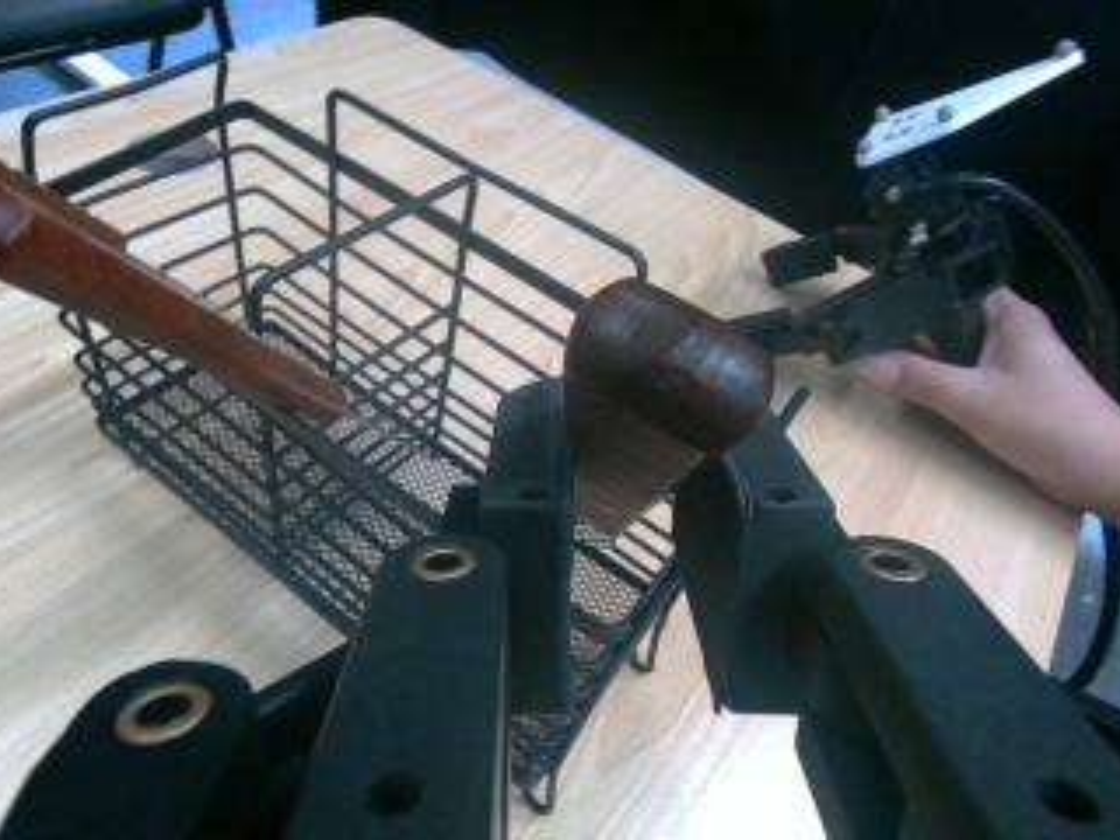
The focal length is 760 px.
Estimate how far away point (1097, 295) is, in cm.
34.9
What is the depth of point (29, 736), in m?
0.229
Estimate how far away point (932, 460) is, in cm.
38.6
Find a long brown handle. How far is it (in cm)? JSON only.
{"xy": [19, 243], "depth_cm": 9.3}
